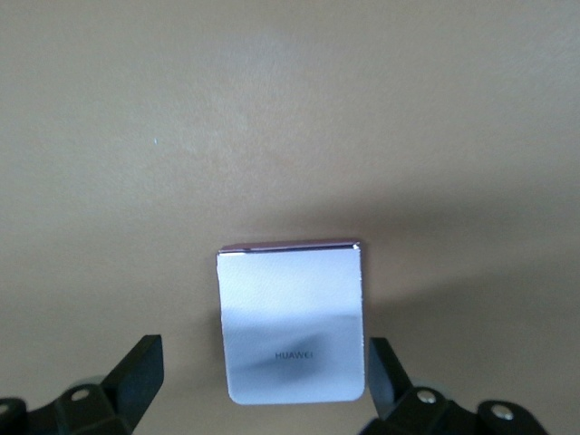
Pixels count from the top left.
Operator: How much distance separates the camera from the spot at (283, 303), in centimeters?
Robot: 18 cm
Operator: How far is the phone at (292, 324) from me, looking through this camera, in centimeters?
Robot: 18 cm
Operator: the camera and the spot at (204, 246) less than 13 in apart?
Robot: Yes
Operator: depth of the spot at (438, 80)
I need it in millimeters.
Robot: 177 mm
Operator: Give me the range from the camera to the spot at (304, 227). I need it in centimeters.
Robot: 19 cm
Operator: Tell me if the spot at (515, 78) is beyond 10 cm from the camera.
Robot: Yes
